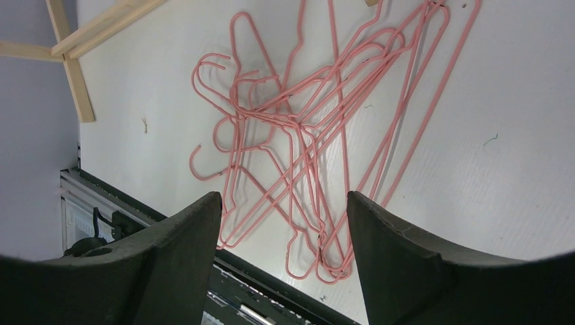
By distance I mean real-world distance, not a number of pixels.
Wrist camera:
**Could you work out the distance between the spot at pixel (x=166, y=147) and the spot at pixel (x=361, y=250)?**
Around 49.2 centimetres

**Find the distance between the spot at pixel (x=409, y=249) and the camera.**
Around 7.6 centimetres

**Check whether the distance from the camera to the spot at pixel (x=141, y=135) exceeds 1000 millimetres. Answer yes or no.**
No

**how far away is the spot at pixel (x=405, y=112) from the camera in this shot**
Around 34.5 centimetres

